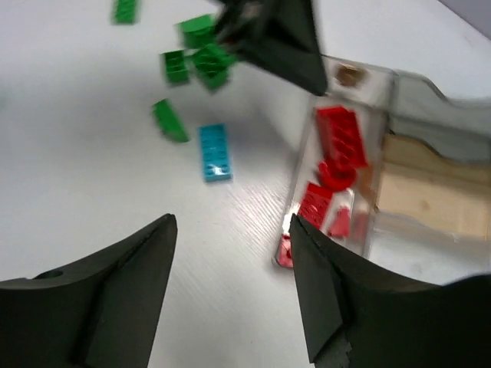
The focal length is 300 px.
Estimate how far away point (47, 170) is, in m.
0.357
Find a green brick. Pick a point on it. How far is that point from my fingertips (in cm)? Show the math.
Where the fingertips would meet: pixel (232, 222), depth ≈ 14.9 cm
Green brick: pixel (169, 123), depth ≈ 34.1 cm
Forward = object depth - fingertip depth = 34.1 - 14.9 = 19.2 cm
Right of the fingertips ≈ -8.0 cm
Down from the fingertips ≈ -9.1 cm
Distance = √(forward² + right² + down²) = √(19.2² + (-8.0)² + (-9.1)²) = 22.7 cm
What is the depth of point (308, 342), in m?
0.113
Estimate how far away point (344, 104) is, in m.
0.380
